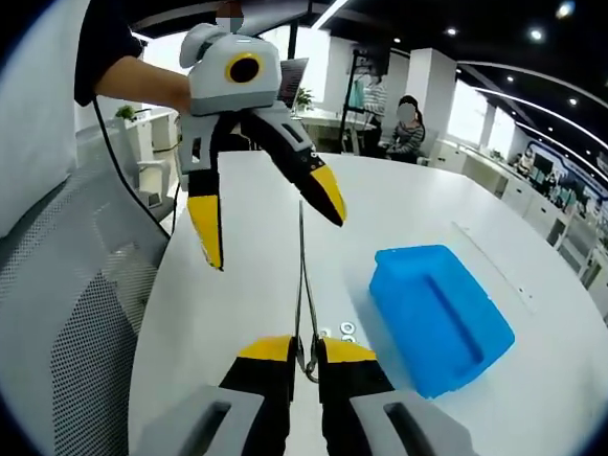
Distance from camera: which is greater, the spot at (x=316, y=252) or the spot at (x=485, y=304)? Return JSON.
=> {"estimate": "spot at (x=316, y=252)"}
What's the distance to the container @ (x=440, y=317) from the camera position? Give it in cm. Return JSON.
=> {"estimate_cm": 21.6}
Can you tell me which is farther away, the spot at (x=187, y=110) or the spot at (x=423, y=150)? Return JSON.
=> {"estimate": "spot at (x=423, y=150)"}
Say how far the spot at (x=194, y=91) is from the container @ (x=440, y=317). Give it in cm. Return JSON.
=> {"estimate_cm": 33.8}
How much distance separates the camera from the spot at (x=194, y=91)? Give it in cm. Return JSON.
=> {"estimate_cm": 12.9}
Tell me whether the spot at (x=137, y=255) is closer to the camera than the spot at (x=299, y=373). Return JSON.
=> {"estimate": false}
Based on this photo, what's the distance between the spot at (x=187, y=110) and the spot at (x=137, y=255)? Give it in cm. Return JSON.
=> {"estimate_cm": 19.8}
